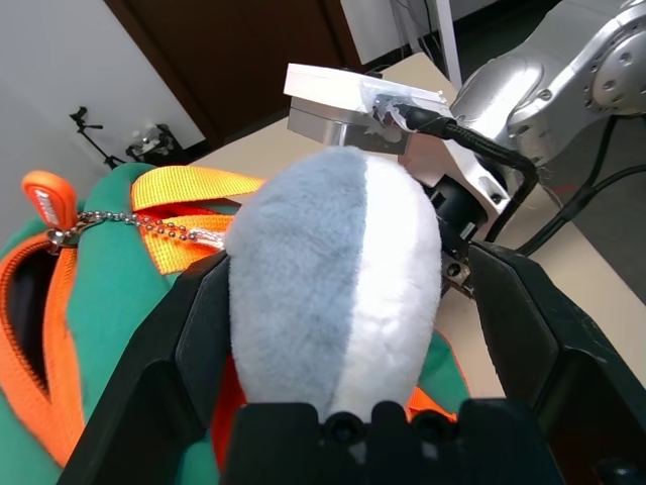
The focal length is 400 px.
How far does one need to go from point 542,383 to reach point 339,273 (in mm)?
49

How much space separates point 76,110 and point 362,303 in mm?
2291

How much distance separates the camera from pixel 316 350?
3.75 inches

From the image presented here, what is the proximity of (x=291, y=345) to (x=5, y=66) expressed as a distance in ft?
7.476

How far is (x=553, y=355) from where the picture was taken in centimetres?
7.6

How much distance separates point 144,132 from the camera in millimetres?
2049

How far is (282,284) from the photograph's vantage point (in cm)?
9.9

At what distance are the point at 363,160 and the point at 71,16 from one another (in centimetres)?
207.4

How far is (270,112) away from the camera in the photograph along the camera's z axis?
212.9 cm

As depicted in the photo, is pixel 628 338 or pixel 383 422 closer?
pixel 383 422

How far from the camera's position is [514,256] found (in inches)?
4.04

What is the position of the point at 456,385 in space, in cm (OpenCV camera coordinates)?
(7.3, 7.9, 22.0)

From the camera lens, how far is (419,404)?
21.4 centimetres

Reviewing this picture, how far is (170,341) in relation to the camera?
0.081m

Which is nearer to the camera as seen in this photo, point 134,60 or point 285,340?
point 285,340

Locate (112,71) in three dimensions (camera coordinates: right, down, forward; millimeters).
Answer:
(-983, -800, 1820)

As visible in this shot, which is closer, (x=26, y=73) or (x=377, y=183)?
(x=377, y=183)
